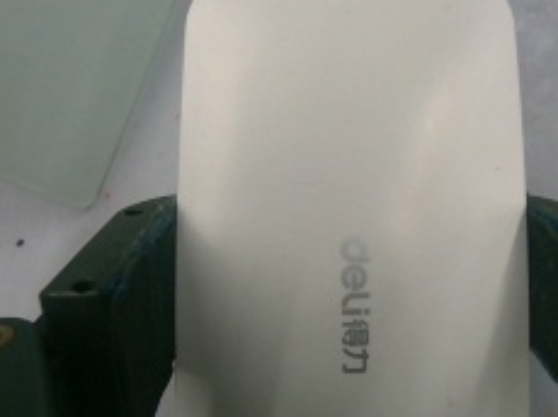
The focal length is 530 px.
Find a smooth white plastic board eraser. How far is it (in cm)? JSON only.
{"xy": [350, 376], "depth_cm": 9.7}
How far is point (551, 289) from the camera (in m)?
0.091
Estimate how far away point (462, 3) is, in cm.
9.9
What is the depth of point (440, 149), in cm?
9.8
